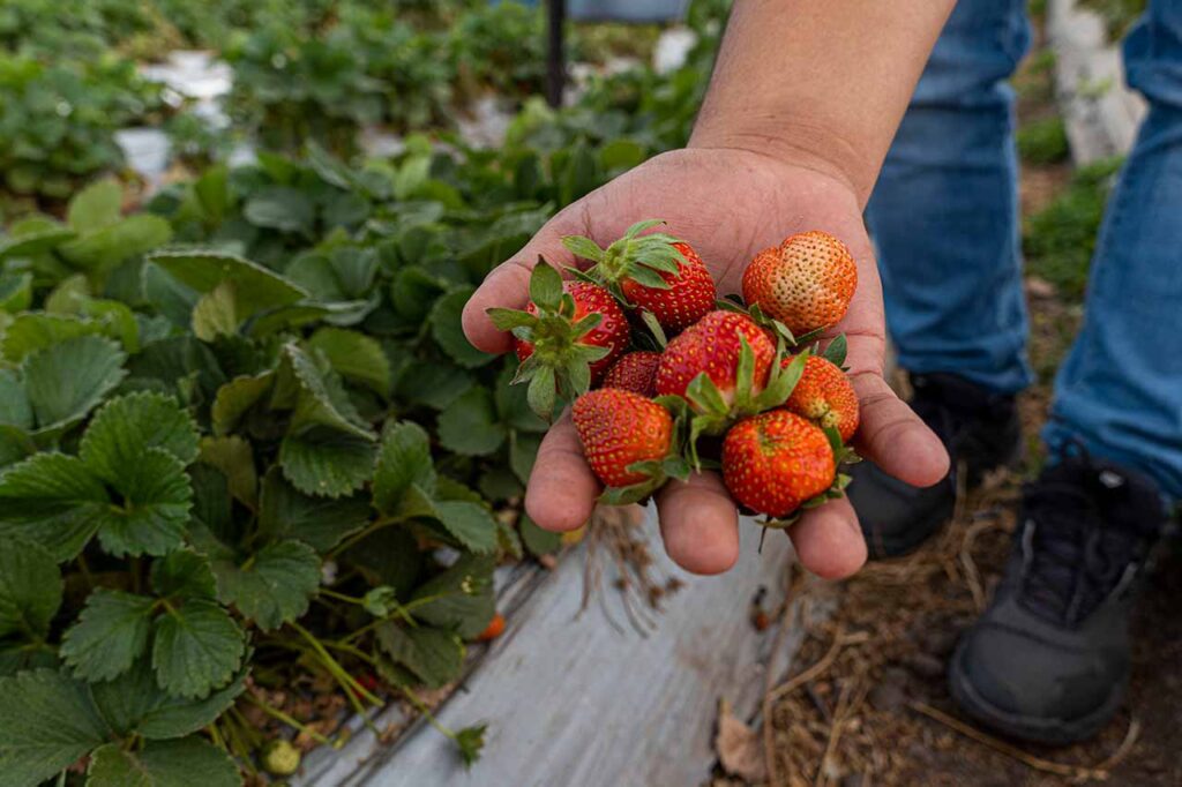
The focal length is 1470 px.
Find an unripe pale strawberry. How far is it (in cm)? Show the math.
Location: (802, 282)
Endpoints: (742, 291), (857, 272)
Span in the image = √((857 - 742)² + (291 - 272)²) = 117 px
Real span ≈ 3.5 cm
Depth = focal length × real span / span in the image = 1470 × 3.5 / 117 = 44.0 cm
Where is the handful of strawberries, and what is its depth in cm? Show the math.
Location: (695, 366)
Endpoints: (489, 309), (854, 409)
Span in the image = √((854 - 489)² + (409 - 309)²) = 378 px
Real span ≈ 10.7 cm
Depth = focal length × real span / span in the image = 1470 × 10.7 / 378 = 41.6 cm
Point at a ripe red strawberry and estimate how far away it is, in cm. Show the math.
Location: (652, 275)
Endpoints: (563, 238), (712, 305)
Span in the image = √((712 - 563)² + (305 - 238)²) = 163 px
Real span ≈ 4.9 cm
Depth = focal length × real span / span in the image = 1470 × 4.9 / 163 = 44.2 cm
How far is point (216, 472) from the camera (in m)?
0.491
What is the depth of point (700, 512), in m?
0.393
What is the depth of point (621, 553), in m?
0.582
